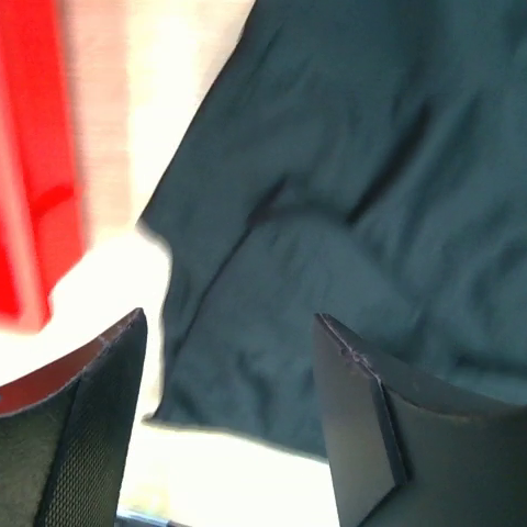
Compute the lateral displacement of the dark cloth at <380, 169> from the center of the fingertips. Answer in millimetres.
Just about 81 mm right.

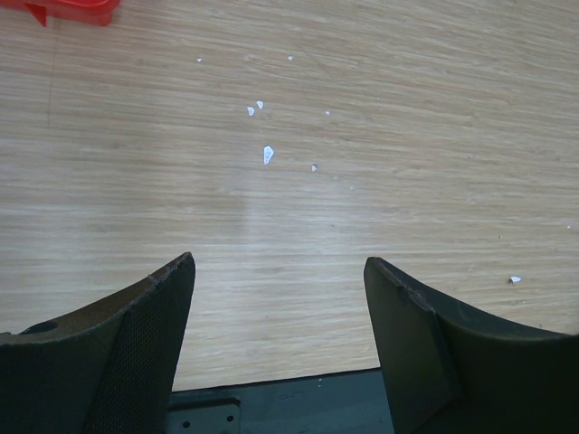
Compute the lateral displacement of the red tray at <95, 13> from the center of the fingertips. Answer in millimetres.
Just about 113 mm left.

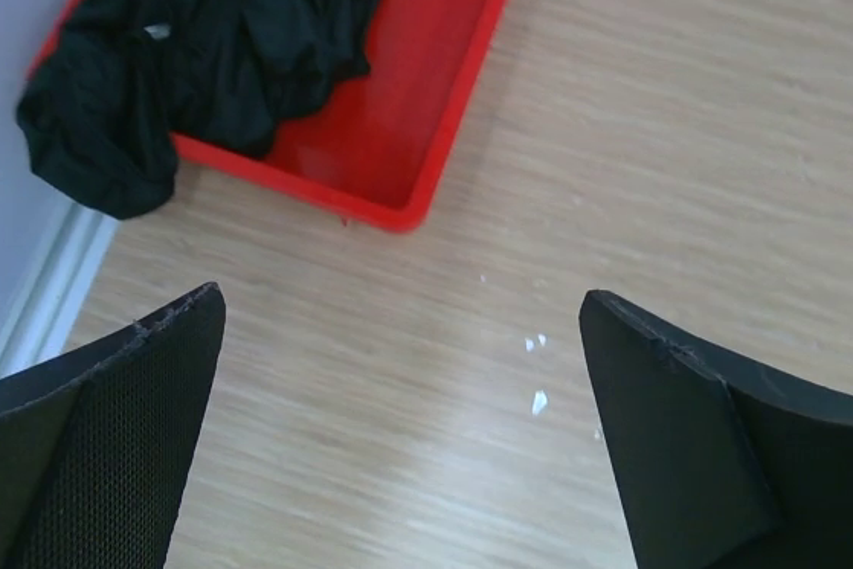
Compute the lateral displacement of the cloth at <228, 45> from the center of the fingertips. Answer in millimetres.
Just about 132 mm left.

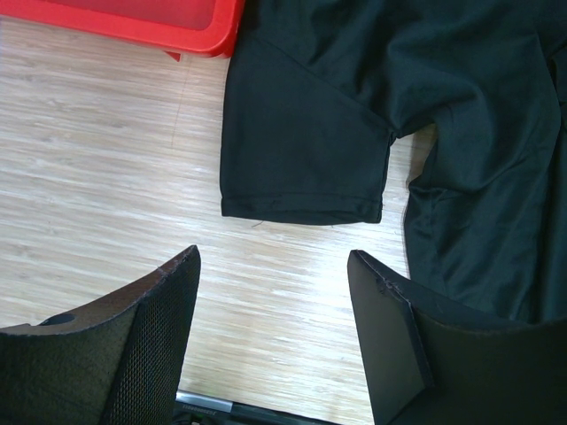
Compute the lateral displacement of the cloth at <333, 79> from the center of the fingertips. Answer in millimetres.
Just about 45 mm right.

